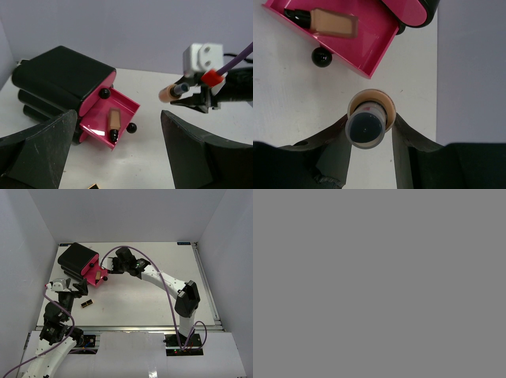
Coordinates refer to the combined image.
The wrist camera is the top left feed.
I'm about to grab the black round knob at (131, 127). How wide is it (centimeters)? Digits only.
2.6
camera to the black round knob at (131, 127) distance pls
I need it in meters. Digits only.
0.422
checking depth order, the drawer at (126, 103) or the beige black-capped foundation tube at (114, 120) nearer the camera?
beige black-capped foundation tube
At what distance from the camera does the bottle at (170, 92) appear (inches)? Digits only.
13.1
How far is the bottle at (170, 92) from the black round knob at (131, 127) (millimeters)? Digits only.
151
